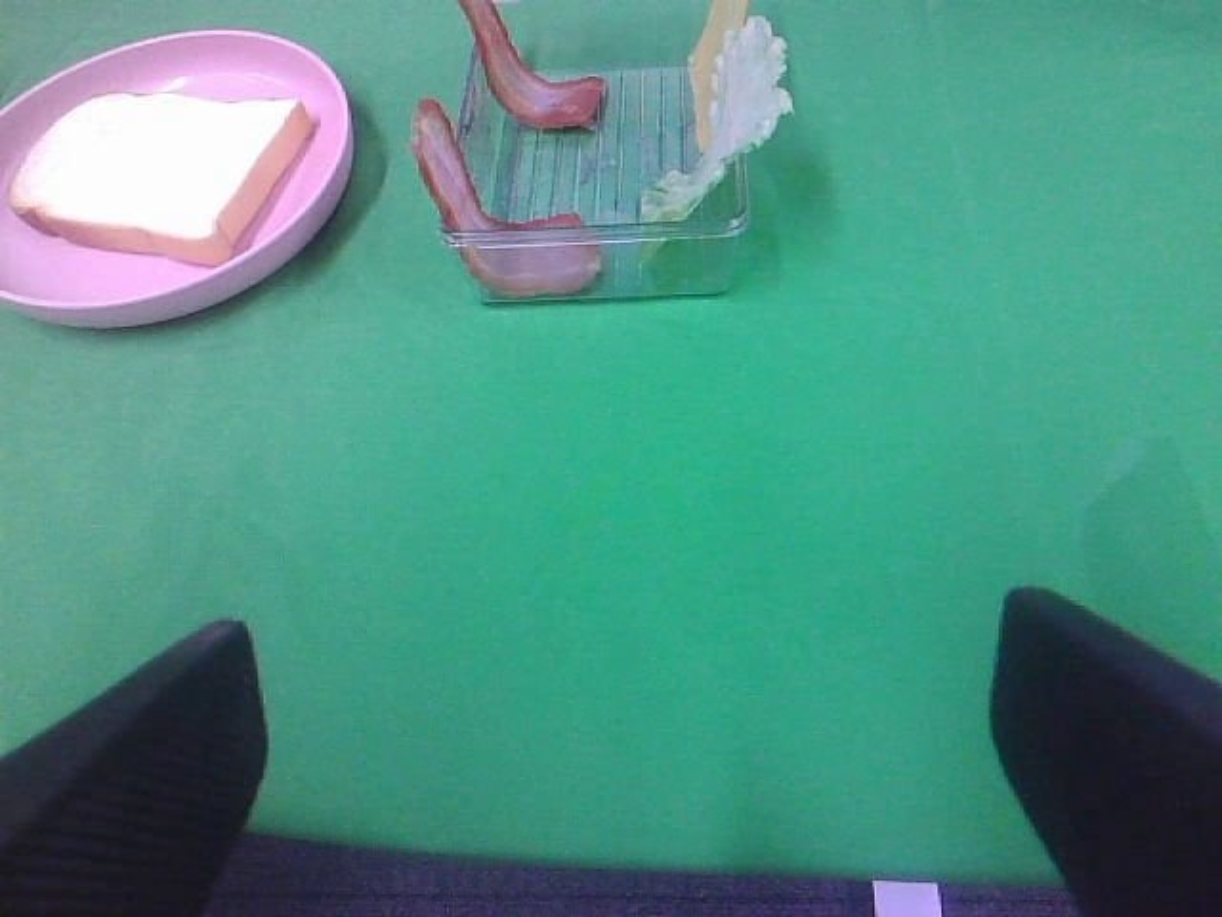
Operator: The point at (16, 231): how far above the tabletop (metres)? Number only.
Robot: 0.016
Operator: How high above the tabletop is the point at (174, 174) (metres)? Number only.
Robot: 0.027
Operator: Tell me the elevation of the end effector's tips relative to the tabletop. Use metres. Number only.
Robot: 0.212
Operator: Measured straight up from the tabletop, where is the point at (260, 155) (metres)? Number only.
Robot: 0.025
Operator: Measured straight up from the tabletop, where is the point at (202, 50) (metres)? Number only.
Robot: 0.022
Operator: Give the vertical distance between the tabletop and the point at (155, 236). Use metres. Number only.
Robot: 0.023
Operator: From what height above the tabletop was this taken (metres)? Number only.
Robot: 0.328
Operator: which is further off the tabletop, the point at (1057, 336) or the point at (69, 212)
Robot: point at (69, 212)
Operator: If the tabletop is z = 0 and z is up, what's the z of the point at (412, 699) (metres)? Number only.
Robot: 0.000
